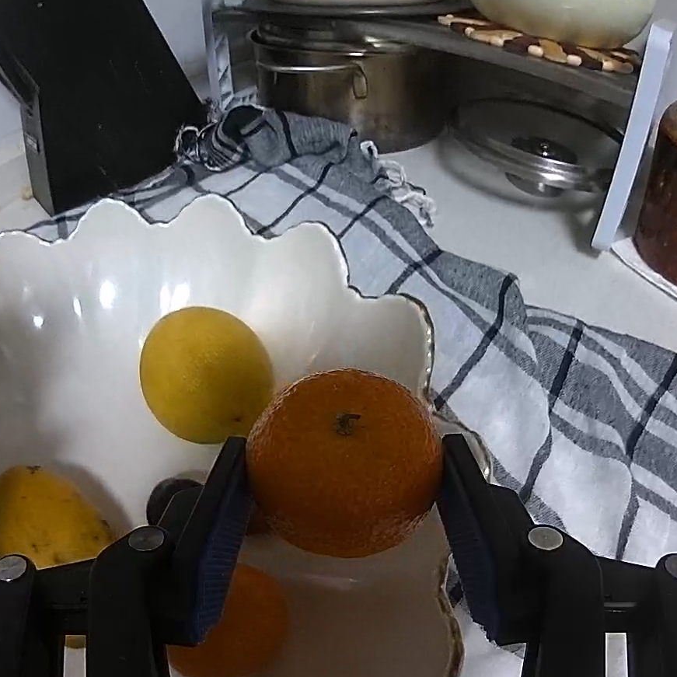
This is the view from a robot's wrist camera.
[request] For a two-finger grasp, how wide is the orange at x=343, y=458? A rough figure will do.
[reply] 0.04 m.
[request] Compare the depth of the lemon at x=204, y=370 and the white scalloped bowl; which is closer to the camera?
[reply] The lemon.
